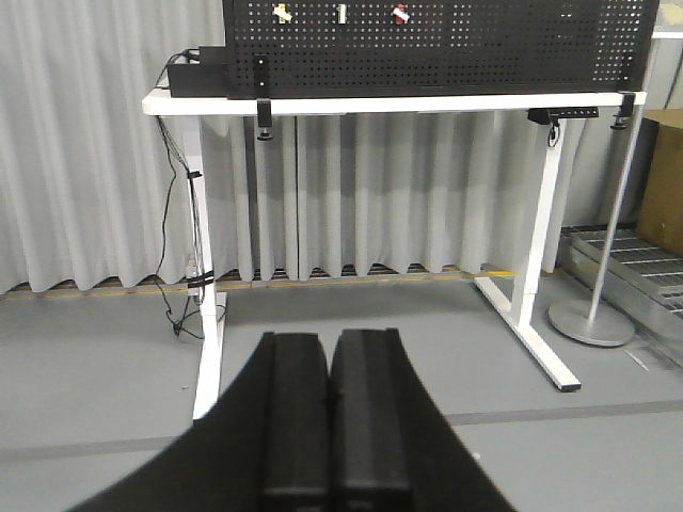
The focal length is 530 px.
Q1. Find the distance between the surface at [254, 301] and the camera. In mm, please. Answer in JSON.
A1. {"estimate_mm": 2000}

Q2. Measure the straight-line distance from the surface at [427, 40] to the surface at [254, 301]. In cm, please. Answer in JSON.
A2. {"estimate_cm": 119.0}

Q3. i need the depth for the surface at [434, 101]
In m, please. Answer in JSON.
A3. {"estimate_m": 1.203}

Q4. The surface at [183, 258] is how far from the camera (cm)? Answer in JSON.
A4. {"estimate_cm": 206.7}

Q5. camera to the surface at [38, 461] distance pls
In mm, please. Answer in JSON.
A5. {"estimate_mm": 1277}

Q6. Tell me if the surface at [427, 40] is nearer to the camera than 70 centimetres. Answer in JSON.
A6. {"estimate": false}

